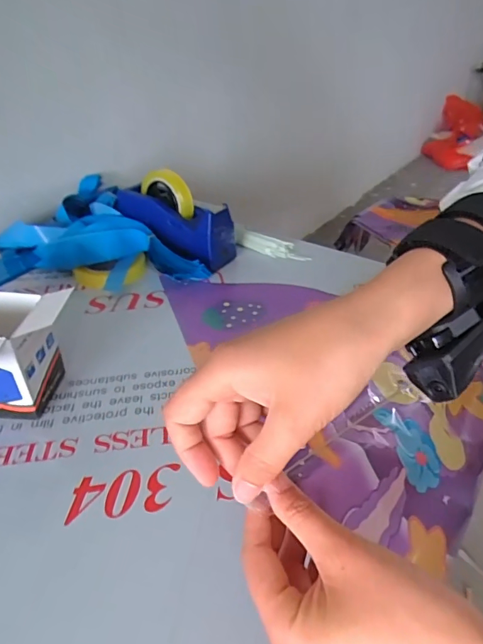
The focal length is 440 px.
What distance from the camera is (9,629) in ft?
0.983

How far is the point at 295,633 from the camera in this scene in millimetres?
196

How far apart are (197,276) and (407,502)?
458 millimetres

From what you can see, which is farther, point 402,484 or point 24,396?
point 24,396

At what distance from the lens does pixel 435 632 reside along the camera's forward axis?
18.5cm

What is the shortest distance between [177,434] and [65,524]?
19.7 cm

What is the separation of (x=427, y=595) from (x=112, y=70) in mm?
1792

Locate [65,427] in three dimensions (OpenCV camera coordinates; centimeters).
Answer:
(-17.9, 10.8, 44.6)

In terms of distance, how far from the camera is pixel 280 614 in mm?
202

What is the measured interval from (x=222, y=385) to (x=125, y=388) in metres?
0.301

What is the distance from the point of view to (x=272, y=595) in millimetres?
208

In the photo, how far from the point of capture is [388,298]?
0.218 metres

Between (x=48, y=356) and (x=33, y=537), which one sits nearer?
(x=33, y=537)

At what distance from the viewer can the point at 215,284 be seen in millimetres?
690

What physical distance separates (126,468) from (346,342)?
280mm

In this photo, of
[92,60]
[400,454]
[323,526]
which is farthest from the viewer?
[92,60]

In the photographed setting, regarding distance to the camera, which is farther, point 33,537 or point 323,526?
point 33,537

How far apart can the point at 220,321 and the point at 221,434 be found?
358 millimetres

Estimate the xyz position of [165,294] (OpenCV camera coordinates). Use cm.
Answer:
(-11.4, -4.2, 65.8)

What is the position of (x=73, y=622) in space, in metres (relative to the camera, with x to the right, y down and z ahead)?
(-0.116, 0.207, 0.303)

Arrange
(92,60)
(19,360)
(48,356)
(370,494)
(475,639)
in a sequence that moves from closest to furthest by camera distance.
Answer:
(475,639), (370,494), (19,360), (48,356), (92,60)

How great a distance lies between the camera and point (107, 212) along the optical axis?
75.8 cm

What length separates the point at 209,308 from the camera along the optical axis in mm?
623
